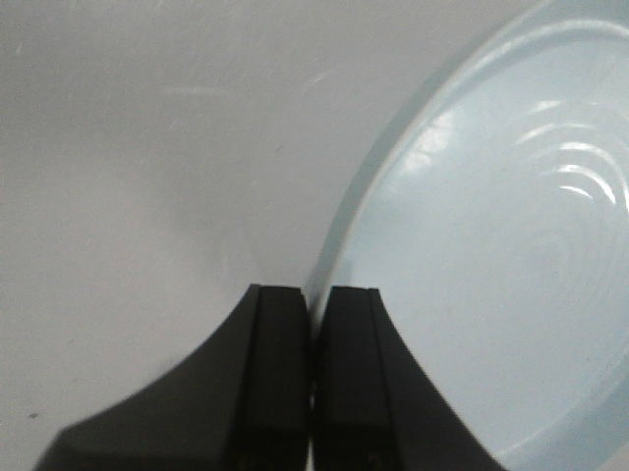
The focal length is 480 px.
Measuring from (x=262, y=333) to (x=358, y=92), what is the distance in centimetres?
13.9

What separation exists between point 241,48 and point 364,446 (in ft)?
0.540

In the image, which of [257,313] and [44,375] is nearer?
[257,313]

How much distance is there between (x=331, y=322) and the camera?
9.9cm

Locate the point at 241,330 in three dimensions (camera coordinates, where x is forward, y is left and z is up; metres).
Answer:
(0.095, 0.015, -0.023)

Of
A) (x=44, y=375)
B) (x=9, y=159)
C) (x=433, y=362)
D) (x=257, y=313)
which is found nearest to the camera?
(x=257, y=313)

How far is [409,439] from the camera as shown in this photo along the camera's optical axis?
6.9cm

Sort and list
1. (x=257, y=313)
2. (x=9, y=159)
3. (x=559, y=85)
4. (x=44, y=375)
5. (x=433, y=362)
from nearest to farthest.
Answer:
(x=257, y=313) < (x=559, y=85) < (x=433, y=362) < (x=9, y=159) < (x=44, y=375)

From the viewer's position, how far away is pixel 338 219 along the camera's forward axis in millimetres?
220

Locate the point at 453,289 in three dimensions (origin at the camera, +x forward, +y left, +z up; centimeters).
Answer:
(15.4, -4.4, -2.4)

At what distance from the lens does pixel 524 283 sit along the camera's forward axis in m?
0.162

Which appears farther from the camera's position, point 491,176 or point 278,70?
point 278,70

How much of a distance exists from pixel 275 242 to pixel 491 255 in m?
0.097

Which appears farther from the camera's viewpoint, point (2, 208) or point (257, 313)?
point (2, 208)

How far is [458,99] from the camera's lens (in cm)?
13.3

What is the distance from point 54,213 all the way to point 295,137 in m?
0.103

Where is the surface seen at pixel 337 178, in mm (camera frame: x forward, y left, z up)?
(216, -10, 16)

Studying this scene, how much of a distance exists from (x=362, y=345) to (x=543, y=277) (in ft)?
0.327

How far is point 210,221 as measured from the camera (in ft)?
0.688

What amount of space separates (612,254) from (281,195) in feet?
0.421

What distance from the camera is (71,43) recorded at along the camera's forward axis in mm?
184

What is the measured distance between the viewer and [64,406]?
0.704 feet

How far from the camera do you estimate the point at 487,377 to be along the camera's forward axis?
0.173 metres
